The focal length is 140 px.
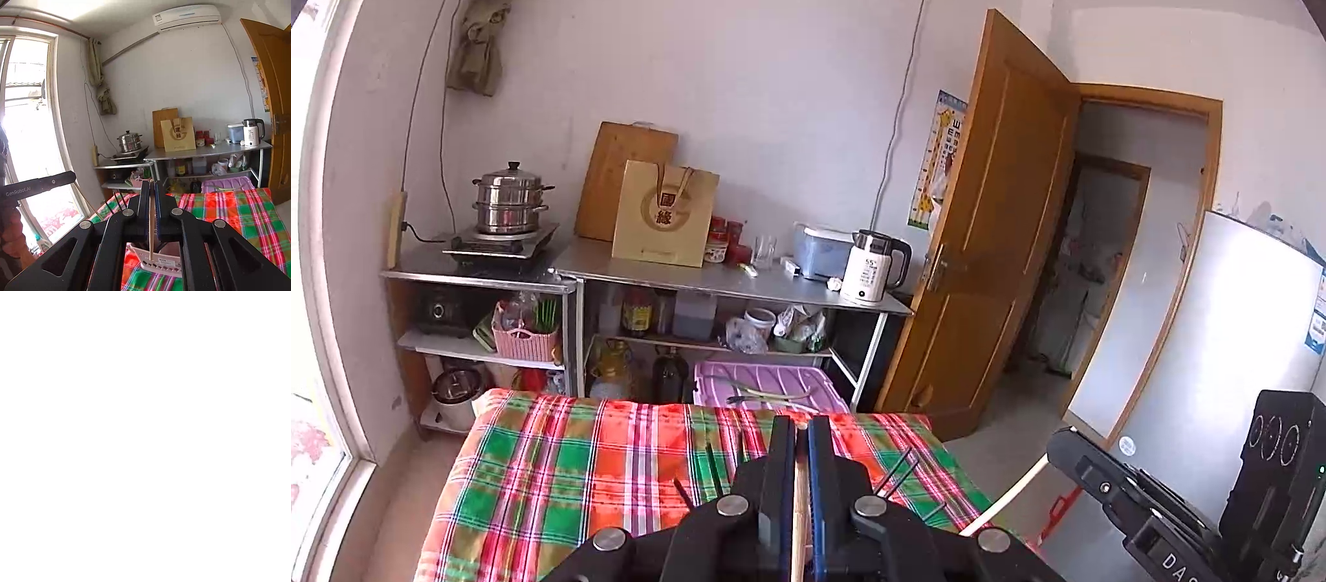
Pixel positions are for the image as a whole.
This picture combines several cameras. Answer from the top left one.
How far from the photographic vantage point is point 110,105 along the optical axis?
1.764 m

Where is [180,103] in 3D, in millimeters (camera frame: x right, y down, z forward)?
(400, -478, 1497)

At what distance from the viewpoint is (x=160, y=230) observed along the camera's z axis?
0.067 m

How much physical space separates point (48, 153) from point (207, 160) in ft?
8.235

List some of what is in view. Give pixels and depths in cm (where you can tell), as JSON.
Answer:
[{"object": "basket", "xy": [162, 264], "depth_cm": 22.6}, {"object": "window", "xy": [17, 134]}]

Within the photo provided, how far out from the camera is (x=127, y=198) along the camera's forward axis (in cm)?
66.9

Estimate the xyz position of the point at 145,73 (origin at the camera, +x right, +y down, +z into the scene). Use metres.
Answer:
(-0.013, -0.894, 1.561)

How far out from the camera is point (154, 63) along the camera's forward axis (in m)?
1.482

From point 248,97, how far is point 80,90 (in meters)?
1.929

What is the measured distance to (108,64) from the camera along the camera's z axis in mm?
1684

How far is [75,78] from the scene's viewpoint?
4.301ft

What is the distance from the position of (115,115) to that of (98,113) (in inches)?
9.71

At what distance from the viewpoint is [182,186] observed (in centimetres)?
152.1

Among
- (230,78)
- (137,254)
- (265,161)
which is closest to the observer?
(137,254)

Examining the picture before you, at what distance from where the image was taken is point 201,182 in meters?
1.477

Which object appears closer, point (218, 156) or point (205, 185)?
point (205, 185)

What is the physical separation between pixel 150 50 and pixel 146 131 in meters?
1.061

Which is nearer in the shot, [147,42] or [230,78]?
[230,78]
